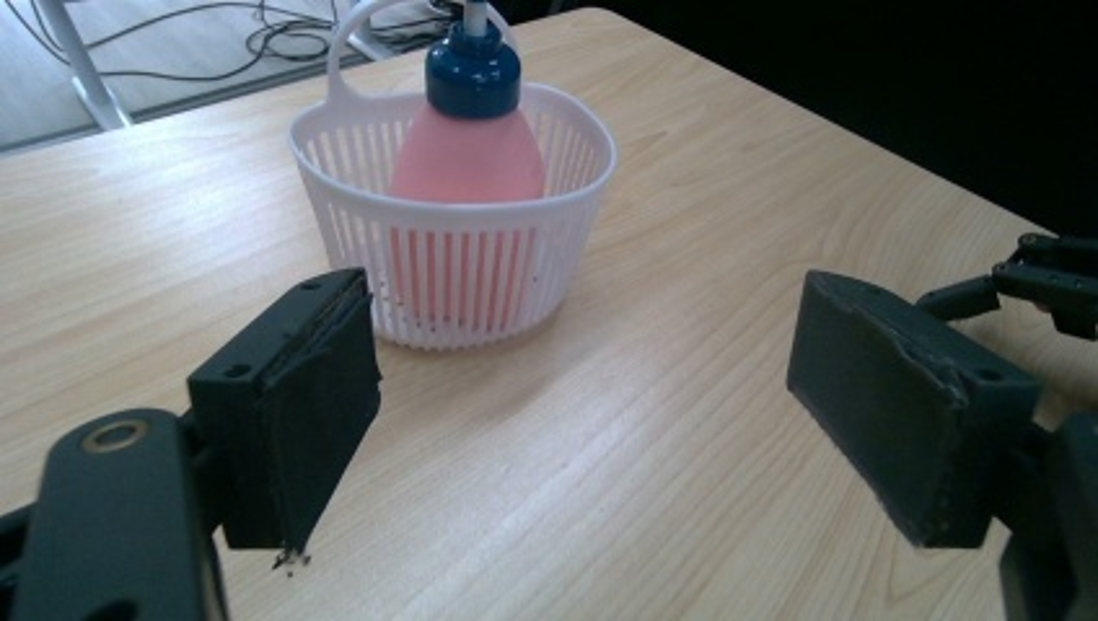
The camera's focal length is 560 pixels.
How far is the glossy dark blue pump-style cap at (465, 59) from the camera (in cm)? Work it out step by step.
True size: about 3.3 cm
Edge pixels: (428, 59), (516, 59)
Apparent size = 516 - 428 = 88 px
Distance = focal length * true size / apparent size = 560 * 3.3 / 88 = 21.0 cm
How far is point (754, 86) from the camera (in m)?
0.530
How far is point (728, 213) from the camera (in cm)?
39.1
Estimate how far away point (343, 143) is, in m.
0.268
